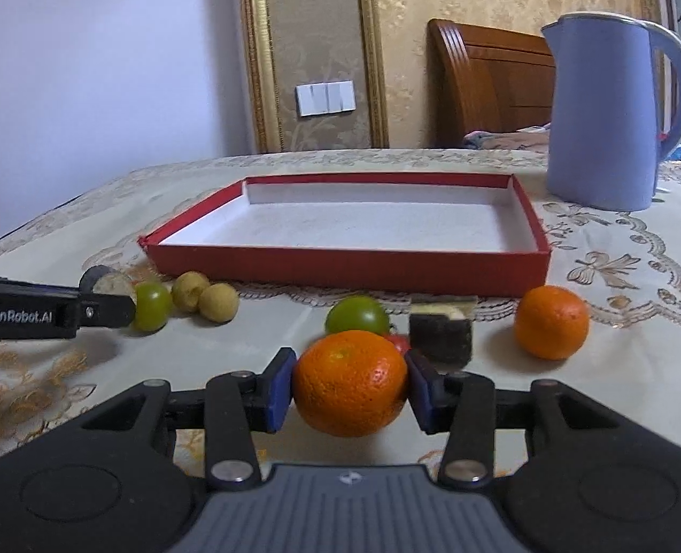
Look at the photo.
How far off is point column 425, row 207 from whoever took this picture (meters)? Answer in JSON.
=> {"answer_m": 0.408}
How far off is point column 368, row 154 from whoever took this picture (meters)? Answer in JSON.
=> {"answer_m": 0.696}
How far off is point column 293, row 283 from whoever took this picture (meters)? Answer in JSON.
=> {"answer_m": 0.290}
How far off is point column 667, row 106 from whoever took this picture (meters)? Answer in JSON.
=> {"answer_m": 2.045}
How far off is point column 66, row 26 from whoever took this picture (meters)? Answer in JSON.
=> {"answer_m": 0.723}
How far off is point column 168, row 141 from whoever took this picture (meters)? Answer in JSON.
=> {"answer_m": 0.995}
